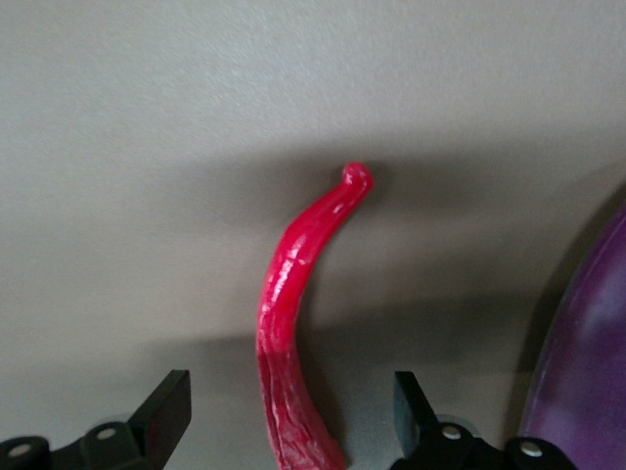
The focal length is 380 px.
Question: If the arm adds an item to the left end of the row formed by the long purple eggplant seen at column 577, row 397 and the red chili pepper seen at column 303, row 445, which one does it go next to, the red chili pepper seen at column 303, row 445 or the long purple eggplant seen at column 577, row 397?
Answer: the red chili pepper

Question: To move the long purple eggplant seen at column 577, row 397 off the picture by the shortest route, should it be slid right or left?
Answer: right

